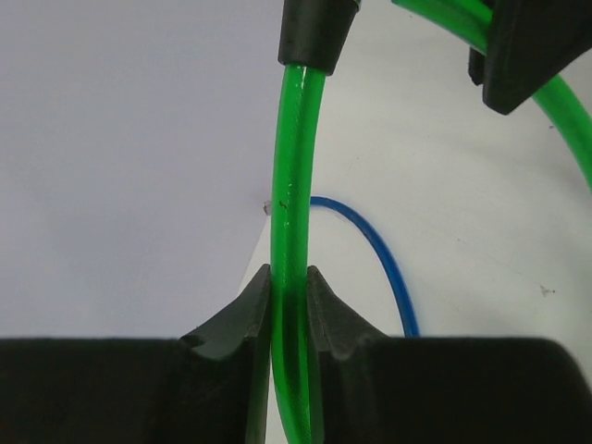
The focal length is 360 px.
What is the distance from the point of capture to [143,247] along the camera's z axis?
554 mm

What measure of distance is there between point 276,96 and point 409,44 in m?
0.21

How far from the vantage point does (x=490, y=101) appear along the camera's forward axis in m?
0.13

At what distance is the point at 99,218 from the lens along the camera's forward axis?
20.19 inches

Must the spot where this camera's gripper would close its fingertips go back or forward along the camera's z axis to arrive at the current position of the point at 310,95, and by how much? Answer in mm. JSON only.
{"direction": "back", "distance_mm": 48}

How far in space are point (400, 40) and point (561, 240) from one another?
0.991ft

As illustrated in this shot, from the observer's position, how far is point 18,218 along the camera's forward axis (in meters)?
0.47

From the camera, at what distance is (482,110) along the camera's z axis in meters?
0.30

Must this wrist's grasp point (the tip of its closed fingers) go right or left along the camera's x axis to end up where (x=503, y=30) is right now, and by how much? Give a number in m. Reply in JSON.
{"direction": "right", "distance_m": 0.068}

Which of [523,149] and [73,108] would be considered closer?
[523,149]

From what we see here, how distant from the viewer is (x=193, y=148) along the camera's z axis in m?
0.53

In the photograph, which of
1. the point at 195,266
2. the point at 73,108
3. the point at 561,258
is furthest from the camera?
the point at 195,266

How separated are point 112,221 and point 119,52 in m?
0.23

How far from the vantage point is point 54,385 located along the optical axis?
0.103 feet

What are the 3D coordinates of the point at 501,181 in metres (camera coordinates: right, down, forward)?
(0.154, -0.035, 0.270)

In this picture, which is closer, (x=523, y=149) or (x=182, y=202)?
(x=523, y=149)

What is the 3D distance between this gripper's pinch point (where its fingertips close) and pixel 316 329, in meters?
0.07

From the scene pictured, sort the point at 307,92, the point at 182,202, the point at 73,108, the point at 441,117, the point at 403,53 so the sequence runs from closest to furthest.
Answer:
1. the point at 307,92
2. the point at 441,117
3. the point at 403,53
4. the point at 73,108
5. the point at 182,202

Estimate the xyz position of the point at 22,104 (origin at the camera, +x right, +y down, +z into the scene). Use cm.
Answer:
(-33.4, -14.9, 42.9)

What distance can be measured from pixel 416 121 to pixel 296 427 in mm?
322

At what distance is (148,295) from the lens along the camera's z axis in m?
0.59

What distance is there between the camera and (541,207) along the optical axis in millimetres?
241

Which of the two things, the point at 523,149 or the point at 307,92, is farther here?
the point at 523,149

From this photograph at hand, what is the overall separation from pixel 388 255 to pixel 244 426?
297 mm

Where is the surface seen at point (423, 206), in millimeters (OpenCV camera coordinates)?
(115, -19, 331)

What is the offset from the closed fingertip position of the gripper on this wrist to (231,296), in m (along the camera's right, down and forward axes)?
(-0.118, 0.106, 0.501)

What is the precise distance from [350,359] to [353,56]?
1.728ft
